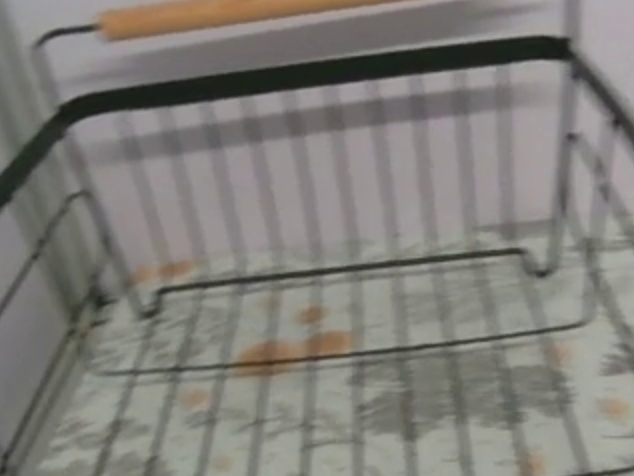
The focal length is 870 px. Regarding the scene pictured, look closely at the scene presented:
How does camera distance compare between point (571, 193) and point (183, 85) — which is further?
point (571, 193)

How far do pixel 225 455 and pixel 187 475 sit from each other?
23 millimetres

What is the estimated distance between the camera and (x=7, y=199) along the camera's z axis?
450mm

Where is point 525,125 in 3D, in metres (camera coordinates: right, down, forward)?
(0.145, -0.078, 0.615)

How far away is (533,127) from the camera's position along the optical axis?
616 mm

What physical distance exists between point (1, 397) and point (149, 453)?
0.339 ft

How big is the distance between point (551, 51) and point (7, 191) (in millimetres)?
315

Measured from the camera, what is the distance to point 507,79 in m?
0.60

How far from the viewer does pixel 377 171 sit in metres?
0.63

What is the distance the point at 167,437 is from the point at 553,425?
0.21 m

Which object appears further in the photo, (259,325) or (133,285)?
(133,285)

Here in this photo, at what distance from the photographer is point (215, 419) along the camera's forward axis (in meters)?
0.49

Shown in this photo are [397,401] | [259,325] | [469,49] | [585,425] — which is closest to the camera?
[585,425]

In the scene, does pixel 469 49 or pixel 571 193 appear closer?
pixel 469 49

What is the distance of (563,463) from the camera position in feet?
1.38

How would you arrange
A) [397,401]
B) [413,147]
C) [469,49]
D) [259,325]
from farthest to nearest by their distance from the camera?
[413,147] > [259,325] > [469,49] > [397,401]

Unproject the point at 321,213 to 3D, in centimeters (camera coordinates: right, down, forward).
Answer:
(0.3, -1.7, 65.4)

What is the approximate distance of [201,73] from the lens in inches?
24.16

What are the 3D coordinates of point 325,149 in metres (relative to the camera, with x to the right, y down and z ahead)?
(0.006, -0.062, 0.628)

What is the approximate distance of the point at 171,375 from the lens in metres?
0.54

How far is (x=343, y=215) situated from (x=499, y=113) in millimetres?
134

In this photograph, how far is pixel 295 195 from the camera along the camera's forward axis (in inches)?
25.46

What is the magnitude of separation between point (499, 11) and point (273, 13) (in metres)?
0.15
